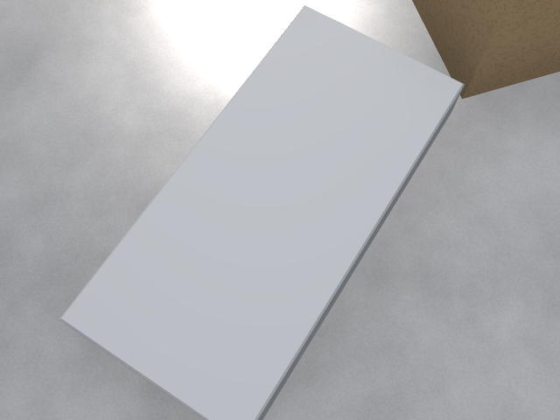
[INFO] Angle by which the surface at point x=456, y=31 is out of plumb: 0°
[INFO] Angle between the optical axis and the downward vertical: 23°
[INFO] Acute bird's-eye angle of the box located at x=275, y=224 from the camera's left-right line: 58°
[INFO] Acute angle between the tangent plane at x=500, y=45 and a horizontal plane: 90°
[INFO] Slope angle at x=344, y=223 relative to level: 0°
